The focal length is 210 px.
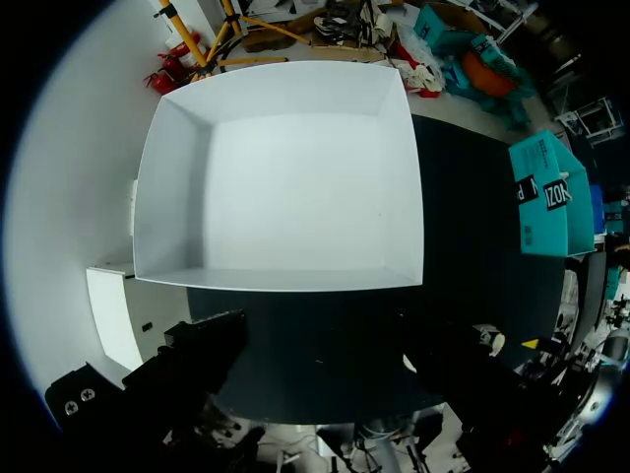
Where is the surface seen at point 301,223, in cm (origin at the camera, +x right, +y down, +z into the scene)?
(-3.1, -3.1, 34.5)

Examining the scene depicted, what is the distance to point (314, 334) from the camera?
0.347 metres

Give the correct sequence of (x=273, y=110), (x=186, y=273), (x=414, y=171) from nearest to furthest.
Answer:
(x=414, y=171), (x=186, y=273), (x=273, y=110)

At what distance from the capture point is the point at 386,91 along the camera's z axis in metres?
0.258

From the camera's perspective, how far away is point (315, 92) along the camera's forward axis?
276 millimetres

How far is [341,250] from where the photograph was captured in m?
0.346

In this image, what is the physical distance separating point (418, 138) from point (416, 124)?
34mm

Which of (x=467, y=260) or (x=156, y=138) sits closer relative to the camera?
(x=156, y=138)

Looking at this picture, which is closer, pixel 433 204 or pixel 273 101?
pixel 273 101

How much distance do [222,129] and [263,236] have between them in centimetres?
23.7

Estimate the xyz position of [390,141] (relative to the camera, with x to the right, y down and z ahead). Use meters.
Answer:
(0.109, -0.156, 0.285)

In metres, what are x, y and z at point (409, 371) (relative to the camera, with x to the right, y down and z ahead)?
(0.187, 0.273, 0.349)

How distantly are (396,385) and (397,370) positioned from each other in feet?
0.155

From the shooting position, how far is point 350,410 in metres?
0.349

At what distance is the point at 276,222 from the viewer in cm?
34.5

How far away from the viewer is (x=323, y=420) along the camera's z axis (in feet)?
1.145

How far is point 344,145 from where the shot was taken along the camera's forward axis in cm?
34.2

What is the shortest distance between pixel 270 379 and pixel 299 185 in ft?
1.254

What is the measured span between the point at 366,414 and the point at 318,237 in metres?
0.419

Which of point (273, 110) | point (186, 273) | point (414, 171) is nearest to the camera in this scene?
point (414, 171)

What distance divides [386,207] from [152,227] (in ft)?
1.267

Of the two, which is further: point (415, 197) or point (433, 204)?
point (433, 204)

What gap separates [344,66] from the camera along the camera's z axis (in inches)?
8.35
